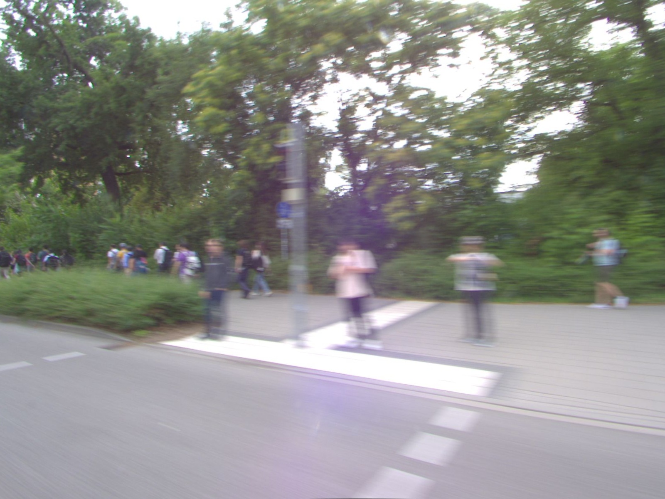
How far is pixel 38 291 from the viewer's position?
1018cm

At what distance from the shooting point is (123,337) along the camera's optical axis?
7779 millimetres

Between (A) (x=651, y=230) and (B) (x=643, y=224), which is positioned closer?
(B) (x=643, y=224)

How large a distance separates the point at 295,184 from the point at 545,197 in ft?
27.6

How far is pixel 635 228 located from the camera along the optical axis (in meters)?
11.1

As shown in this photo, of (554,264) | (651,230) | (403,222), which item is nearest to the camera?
(554,264)

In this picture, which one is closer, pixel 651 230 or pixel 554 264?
pixel 554 264

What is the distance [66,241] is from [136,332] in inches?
722

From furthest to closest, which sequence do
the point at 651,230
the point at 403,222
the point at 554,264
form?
1. the point at 651,230
2. the point at 403,222
3. the point at 554,264

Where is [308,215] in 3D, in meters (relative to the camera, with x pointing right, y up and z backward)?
(-0.85, 1.19, -14.98)

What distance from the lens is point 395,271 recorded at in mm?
11615

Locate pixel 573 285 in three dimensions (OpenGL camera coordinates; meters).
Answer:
(6.11, -0.89, -9.96)

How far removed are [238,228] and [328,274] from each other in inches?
237

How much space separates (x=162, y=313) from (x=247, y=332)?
1846mm

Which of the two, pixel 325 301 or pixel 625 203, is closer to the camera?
pixel 325 301

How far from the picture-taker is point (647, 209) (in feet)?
41.9

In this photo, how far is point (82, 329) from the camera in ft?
27.9

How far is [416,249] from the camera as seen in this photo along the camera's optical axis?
1305 cm

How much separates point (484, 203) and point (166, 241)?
1289cm

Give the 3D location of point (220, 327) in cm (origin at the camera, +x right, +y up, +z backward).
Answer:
(-208, -140, -775)

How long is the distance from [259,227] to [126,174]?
15977 millimetres

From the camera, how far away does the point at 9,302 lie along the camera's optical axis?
33.7 feet

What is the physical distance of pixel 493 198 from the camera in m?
12.3
